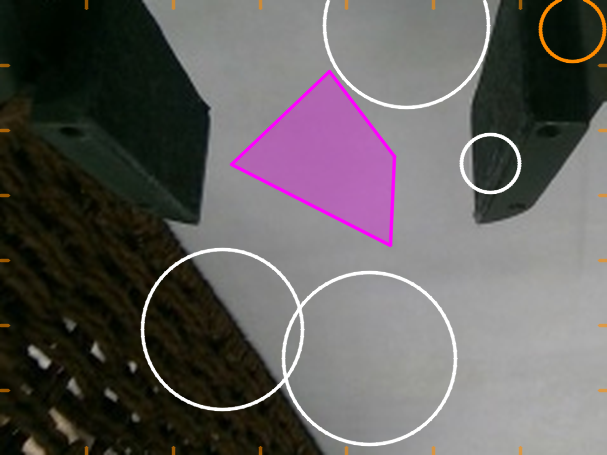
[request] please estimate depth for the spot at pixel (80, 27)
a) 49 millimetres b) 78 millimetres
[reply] b
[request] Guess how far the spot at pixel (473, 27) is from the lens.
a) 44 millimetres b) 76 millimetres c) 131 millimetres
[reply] c
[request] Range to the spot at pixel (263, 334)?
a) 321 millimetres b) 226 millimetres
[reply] b
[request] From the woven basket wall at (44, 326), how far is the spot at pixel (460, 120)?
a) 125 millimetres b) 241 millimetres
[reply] a
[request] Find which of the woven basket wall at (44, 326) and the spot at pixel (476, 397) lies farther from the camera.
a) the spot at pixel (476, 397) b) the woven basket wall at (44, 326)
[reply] a
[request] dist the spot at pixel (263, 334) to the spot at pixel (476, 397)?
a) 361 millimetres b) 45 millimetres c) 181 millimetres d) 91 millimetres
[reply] d
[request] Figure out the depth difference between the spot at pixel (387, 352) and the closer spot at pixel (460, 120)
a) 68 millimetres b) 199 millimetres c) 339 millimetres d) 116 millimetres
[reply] a
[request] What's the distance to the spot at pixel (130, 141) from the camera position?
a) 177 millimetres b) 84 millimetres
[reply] b
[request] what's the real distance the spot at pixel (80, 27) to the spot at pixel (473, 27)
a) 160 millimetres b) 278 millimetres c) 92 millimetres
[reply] c
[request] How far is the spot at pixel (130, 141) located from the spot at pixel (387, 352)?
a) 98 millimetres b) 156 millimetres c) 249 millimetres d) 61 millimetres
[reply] b
